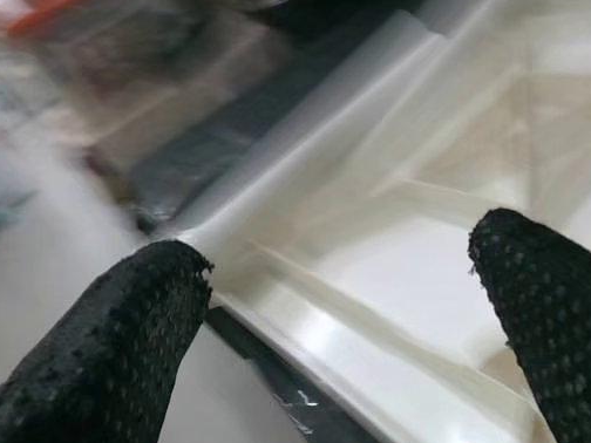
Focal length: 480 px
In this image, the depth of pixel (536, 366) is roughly 7.9 cm.
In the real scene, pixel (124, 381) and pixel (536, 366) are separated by 6.5 cm, point to point.
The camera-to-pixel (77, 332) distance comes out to 6.6 cm.
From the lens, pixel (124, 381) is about 6.7 cm away.
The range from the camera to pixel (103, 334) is 6.6 cm.
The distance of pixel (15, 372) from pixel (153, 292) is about 2.2 cm.
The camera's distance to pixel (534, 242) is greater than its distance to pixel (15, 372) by 2.2 cm.
